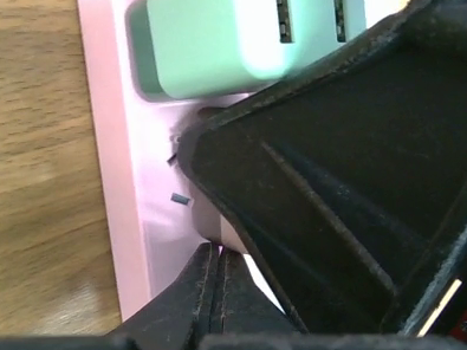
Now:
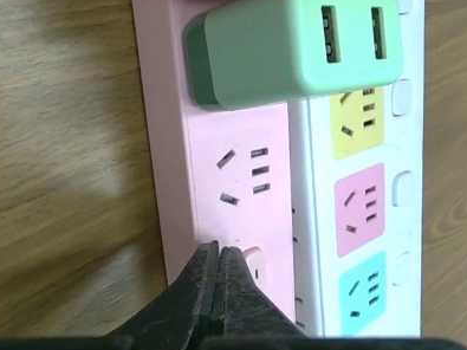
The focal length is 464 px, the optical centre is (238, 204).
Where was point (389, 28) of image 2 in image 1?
moved
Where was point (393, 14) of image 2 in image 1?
moved
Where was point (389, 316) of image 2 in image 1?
hidden
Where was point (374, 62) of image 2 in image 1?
moved
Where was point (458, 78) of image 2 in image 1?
hidden
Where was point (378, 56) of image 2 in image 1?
moved
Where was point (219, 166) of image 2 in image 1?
moved
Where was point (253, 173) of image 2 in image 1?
moved
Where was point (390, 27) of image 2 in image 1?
moved
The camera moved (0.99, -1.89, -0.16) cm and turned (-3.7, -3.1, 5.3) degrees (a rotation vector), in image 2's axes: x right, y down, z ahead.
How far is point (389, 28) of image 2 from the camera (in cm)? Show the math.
Match in image 1: it moved, so can't triangulate
Depth ≈ 11.6 cm
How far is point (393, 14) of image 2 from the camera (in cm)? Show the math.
Match in image 1: it moved, so can't triangulate
Depth ≈ 11.5 cm
